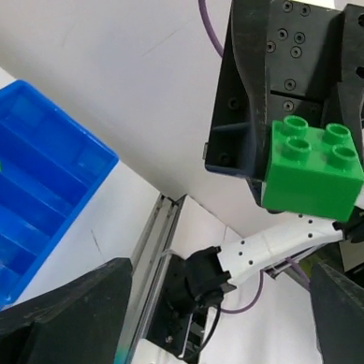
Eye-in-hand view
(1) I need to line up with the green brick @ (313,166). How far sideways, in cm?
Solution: Right by 3.3 cm
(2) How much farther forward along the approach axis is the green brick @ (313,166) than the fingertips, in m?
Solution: 0.012 m
